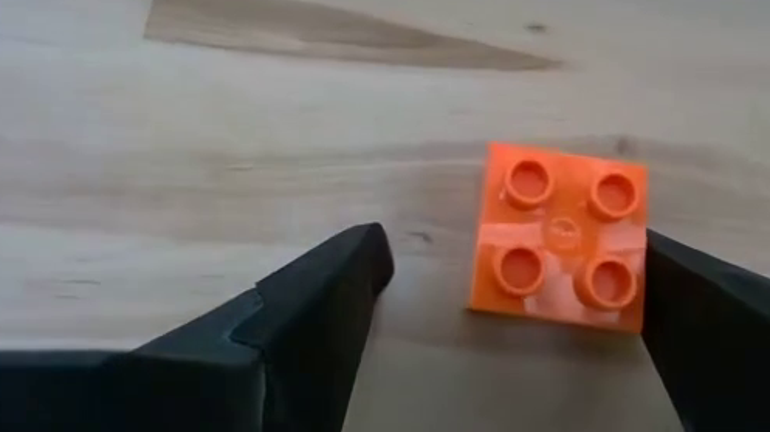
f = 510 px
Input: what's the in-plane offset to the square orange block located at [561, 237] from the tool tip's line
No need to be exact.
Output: 9 millimetres to the right, 8 millimetres up
